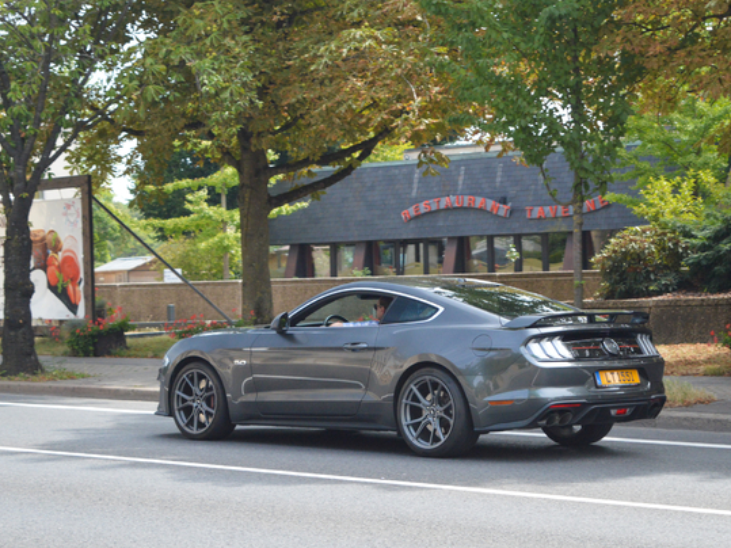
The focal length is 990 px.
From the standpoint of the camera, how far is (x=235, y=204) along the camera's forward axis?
219ft

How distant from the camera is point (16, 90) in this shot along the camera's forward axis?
51.6 ft

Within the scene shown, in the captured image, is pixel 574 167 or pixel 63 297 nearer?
pixel 574 167

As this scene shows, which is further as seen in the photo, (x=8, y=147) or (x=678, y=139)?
(x=678, y=139)

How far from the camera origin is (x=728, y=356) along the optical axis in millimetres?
15254

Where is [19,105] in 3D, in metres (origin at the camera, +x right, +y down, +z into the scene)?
(-5.59, -2.73, 16.13)

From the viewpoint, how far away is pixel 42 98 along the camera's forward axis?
54.5ft

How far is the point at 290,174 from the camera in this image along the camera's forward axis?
85.3ft

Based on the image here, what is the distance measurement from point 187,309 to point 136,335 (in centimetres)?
516

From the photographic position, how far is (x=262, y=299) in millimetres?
21057

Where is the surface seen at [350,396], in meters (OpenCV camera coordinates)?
(-0.13, 1.10, 8.82)

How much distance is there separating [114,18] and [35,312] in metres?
7.45

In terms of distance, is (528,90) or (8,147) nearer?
(528,90)

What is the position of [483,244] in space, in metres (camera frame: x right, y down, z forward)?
(4.37, -1.08, 36.54)

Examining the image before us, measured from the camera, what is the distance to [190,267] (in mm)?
43385

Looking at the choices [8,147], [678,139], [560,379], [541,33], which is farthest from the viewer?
[678,139]

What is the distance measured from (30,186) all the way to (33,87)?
2091 mm

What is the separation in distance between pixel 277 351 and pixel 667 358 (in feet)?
27.1

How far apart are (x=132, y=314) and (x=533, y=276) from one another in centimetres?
1597

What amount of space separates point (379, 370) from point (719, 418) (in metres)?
3.81

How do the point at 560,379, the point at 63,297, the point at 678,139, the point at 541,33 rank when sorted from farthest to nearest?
the point at 678,139, the point at 63,297, the point at 541,33, the point at 560,379

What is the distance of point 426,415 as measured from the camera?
8376mm

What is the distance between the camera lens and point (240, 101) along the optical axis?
16.5 m
